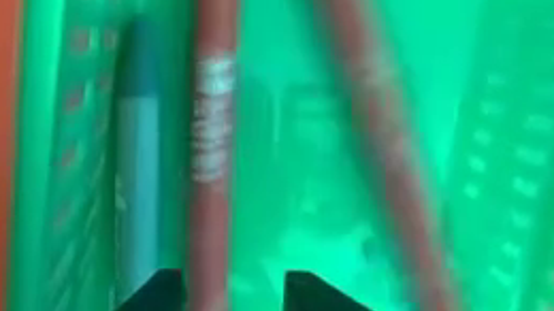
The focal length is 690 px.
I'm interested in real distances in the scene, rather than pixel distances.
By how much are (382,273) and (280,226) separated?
24 millimetres

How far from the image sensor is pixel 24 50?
67mm

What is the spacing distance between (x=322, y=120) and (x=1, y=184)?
0.075m

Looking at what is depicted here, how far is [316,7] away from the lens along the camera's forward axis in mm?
128

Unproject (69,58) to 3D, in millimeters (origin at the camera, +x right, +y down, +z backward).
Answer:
(-23, -11, -74)

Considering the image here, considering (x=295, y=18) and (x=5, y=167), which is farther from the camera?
(x=295, y=18)

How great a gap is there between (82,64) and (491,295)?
10.4 centimetres

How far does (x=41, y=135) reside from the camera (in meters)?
0.070

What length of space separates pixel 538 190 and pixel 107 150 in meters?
0.086

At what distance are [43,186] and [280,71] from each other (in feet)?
0.217

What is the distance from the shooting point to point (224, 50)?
4.67 inches

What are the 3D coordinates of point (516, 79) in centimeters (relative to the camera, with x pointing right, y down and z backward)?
(4.5, -1.4, -14.1)

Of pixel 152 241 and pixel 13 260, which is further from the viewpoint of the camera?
pixel 152 241

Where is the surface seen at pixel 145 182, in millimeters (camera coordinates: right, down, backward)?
(-23, 5, -120)

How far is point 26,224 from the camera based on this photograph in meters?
0.071

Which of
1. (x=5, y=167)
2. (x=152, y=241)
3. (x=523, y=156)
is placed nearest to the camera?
(x=5, y=167)

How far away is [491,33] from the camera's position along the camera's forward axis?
0.454 feet

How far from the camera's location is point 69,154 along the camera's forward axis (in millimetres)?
81

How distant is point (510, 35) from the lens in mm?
139

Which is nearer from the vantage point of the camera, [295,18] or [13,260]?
[13,260]

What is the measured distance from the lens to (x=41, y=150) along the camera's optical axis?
0.070m

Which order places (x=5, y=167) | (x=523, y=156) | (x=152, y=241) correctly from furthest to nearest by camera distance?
1. (x=523, y=156)
2. (x=152, y=241)
3. (x=5, y=167)
